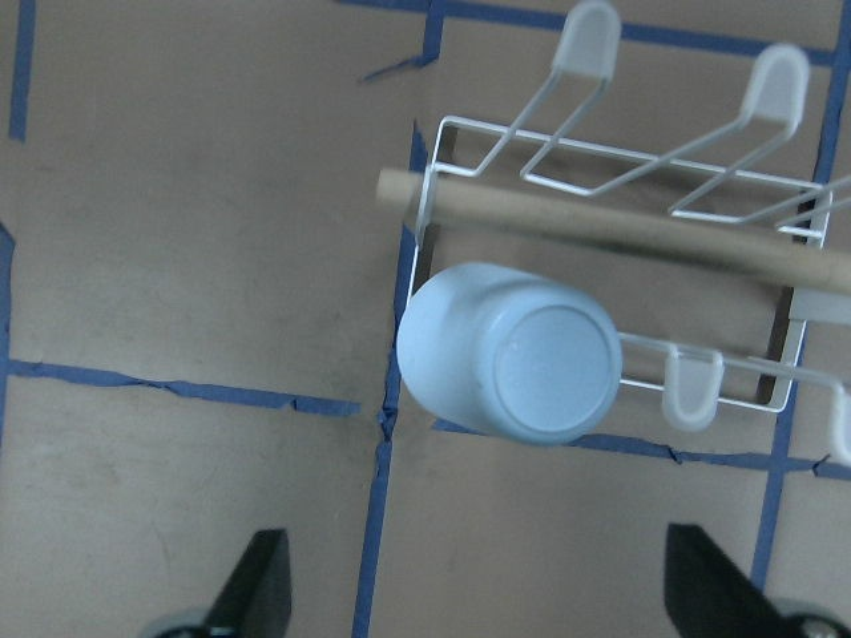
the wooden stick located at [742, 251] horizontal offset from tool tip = Right by 86 mm
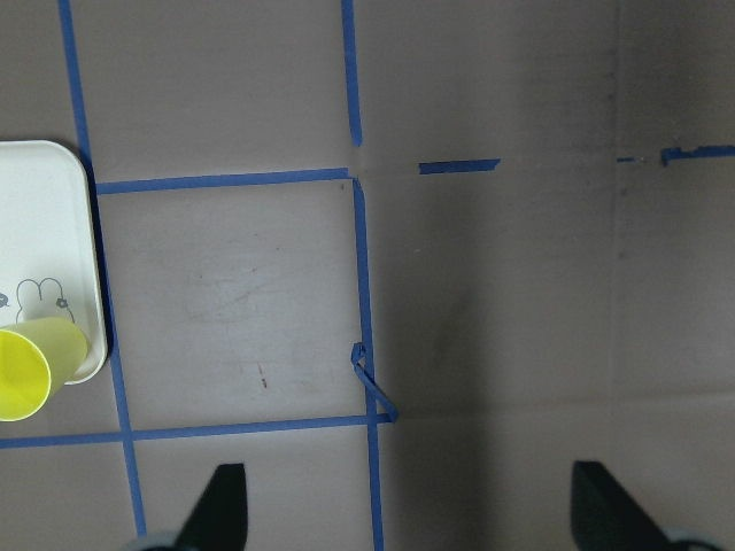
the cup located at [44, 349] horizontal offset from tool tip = Left by 273 mm
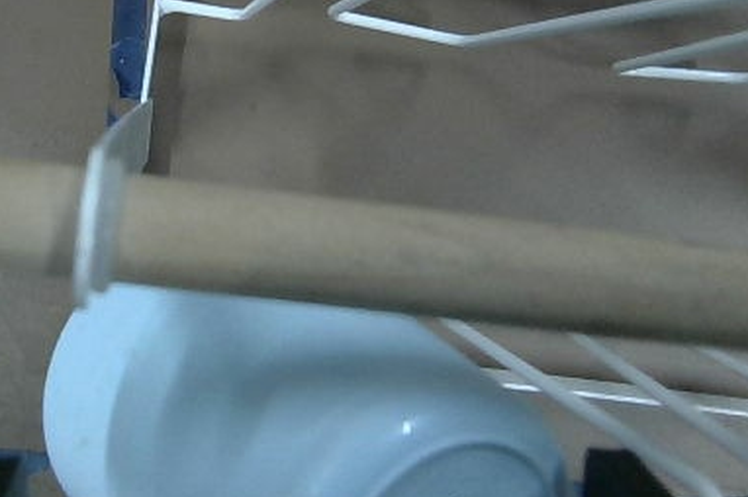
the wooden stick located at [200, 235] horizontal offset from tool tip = Left by 16 mm
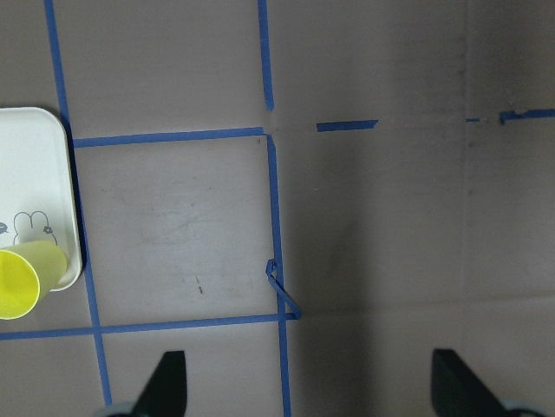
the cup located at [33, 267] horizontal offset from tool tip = Left by 271 mm
